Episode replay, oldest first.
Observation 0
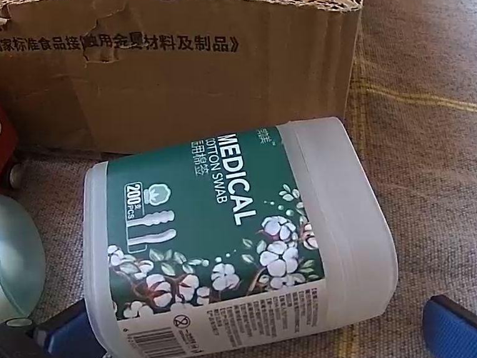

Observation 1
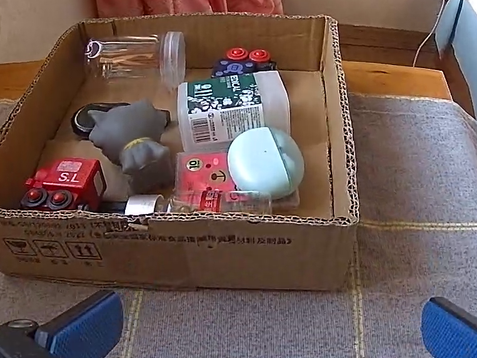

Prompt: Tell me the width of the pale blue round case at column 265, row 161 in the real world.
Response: around 5.0 cm

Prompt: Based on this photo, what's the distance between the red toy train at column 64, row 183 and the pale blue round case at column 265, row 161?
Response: around 13.9 cm

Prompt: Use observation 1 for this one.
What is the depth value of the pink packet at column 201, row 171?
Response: around 33.4 cm

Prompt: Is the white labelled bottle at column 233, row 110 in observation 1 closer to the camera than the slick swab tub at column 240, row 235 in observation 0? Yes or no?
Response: no

